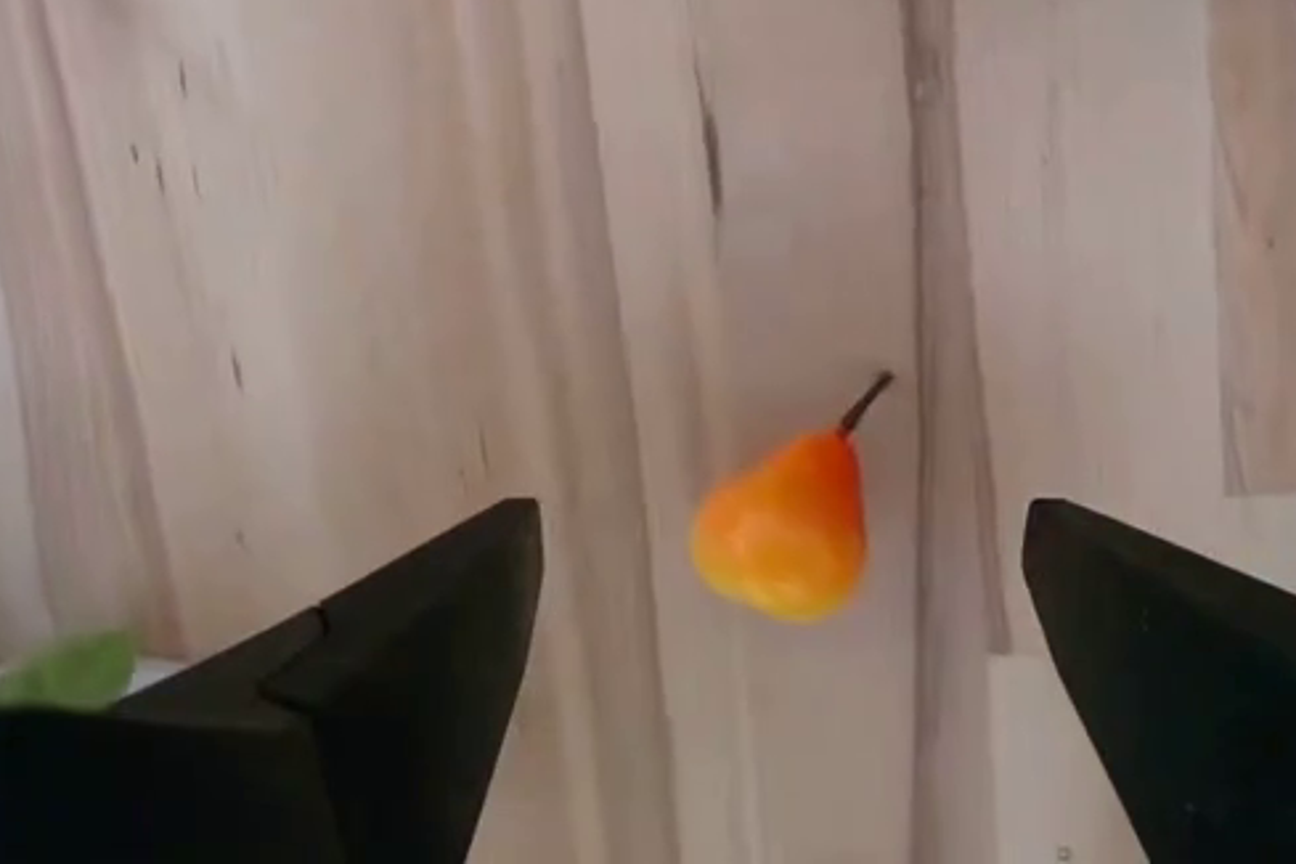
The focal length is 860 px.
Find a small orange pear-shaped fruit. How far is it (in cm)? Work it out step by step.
Position in the image: (777, 528)
Opposite edges: (779, 450), (863, 570)
Size in pixels = √((863 - 779)² + (570 - 450)²) = 146 px
True size ≈ 2.6 cm
Distance from the camera = focal length × true size / size in pixels = 860 × 2.6 / 146 = 15.3 cm
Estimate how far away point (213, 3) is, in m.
0.170
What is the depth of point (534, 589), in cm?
10.4
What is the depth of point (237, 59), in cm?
17.1
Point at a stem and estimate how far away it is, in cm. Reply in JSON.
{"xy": [883, 377], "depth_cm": 16.4}
